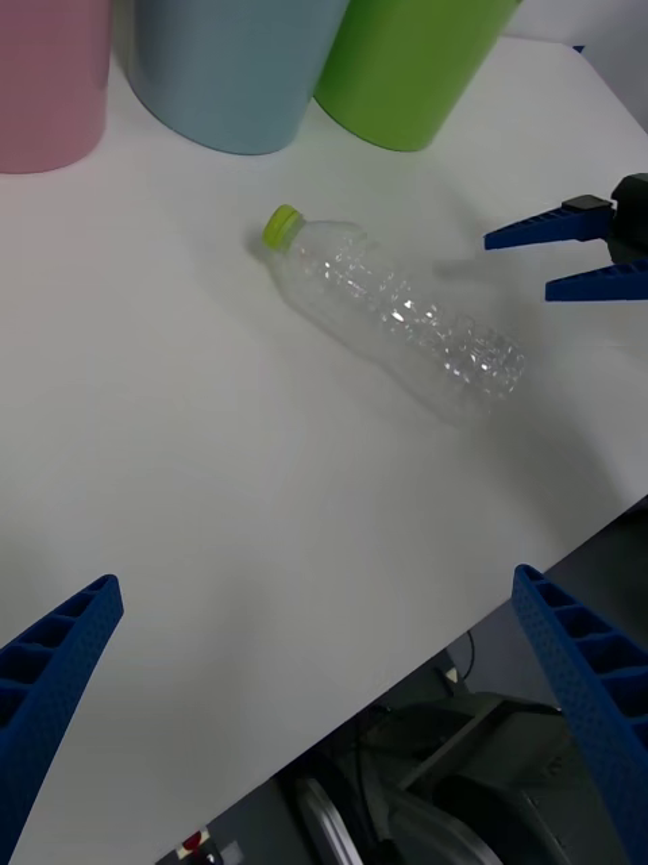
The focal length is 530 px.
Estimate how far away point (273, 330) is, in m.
0.374
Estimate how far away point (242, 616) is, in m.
0.285
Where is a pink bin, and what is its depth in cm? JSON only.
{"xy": [53, 70], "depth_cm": 30.3}
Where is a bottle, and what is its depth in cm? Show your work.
Pixel: (350, 287)
Endpoints: (268, 224), (503, 399)
Size in the image = √((503 - 268)² + (399 - 224)²) = 293 px
True size ≈ 22.7 cm
Distance from the camera = focal length · true size / size in the image = 530 · 22.7 / 293 = 41.1 cm
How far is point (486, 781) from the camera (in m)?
0.449
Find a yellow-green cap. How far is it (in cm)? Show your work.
Pixel: (282, 220)
Endpoints: (266, 245), (294, 206)
Size in the image = √((294 - 266)² + (245 - 206)²) = 48 px
True size ≈ 3.2 cm
Distance from the camera = focal length · true size / size in the image = 530 · 3.2 / 48 = 35.3 cm
